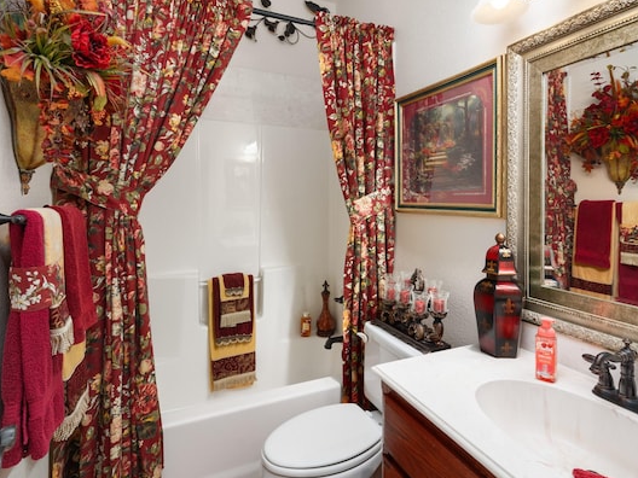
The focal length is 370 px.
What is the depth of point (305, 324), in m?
2.625
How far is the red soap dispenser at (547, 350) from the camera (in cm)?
106.4
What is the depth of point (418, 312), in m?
1.591
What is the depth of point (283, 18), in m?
1.916
